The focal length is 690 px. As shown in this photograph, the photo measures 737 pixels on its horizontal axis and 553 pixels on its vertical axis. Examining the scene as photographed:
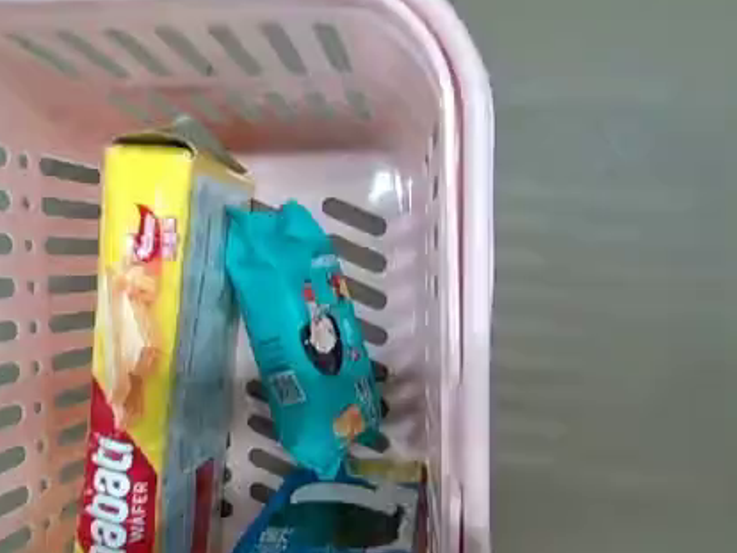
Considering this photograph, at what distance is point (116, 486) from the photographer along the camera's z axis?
10.30 inches

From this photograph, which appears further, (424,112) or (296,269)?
(296,269)

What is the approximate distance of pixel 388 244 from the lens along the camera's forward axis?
1.134 feet

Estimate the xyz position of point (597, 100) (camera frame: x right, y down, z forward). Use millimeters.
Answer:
(111, -85, 335)

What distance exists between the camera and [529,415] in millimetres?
341

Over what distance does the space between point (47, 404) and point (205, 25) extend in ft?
0.571

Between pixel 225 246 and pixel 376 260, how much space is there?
76 mm

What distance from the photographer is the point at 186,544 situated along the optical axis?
0.302m

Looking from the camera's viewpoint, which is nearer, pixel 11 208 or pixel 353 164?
pixel 11 208

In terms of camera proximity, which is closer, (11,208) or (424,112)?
(424,112)

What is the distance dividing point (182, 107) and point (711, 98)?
246mm

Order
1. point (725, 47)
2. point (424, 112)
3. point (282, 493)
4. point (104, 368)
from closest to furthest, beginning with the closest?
point (424, 112)
point (104, 368)
point (282, 493)
point (725, 47)

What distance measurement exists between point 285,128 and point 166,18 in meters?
0.121

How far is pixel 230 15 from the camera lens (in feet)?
0.694

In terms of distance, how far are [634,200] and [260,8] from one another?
0.209m

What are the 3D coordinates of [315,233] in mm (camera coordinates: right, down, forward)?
(-24, -19, 328)

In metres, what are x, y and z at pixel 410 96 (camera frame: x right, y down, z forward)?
(0.015, -0.064, 0.251)

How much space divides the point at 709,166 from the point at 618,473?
15.9 centimetres

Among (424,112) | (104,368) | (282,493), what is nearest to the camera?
(424,112)

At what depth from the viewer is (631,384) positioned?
335 mm

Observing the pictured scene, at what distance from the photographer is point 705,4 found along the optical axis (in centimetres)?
32.8

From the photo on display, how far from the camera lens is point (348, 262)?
349 millimetres

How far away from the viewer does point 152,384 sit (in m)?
0.262
